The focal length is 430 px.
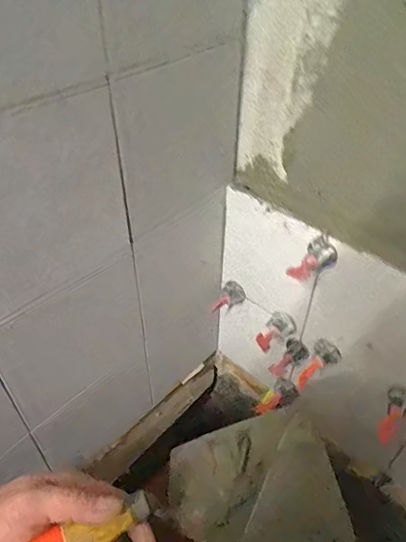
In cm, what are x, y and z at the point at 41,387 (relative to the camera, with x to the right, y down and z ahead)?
(-14.9, 10.7, 39.8)

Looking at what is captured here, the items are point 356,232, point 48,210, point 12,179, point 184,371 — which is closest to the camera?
point 12,179

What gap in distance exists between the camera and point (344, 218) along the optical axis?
1.328 feet

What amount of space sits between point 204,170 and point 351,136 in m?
0.142

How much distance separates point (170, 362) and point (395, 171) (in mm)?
383

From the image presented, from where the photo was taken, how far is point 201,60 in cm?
35.7

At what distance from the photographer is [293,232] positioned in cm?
44.3

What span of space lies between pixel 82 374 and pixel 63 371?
0.097 ft

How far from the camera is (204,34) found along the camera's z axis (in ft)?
1.132

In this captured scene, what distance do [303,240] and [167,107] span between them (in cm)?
18.7

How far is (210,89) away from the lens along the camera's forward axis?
38.5 centimetres

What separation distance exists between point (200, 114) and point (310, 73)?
10.0cm

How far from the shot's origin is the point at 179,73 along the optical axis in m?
0.344

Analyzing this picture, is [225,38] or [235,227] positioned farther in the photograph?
[235,227]

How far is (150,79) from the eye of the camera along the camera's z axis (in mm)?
323

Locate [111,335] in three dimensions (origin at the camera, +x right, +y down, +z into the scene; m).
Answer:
(-0.095, 0.067, 0.445)

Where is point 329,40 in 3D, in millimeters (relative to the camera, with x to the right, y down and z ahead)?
(101, -184, 344)

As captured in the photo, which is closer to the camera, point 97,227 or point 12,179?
point 12,179

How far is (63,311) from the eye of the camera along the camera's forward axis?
1.229 feet

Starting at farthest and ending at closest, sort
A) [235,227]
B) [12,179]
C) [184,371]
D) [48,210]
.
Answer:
[184,371], [235,227], [48,210], [12,179]

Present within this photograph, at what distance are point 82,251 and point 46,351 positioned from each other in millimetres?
98

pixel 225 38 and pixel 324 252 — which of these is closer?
pixel 225 38

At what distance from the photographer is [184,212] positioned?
44.4cm
